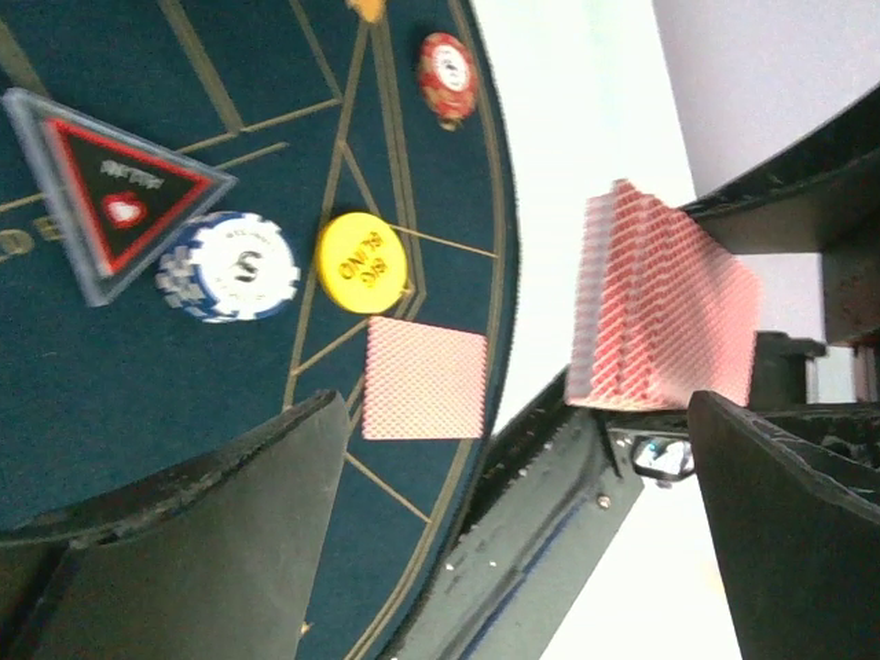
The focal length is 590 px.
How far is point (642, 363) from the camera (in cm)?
17.6
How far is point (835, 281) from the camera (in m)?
0.213
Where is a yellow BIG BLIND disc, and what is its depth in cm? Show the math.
Location: (362, 264)
Edge pixels: (362, 212), (362, 312)
Apparent size = 312 - 212 = 100 px
Physical size ~ 5.0 cm
Depth = focal length * physical size / apparent size = 590 * 5.0 / 100 = 29.5 cm
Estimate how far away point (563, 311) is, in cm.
45.6
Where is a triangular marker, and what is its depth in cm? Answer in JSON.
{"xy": [123, 189], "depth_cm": 20.7}
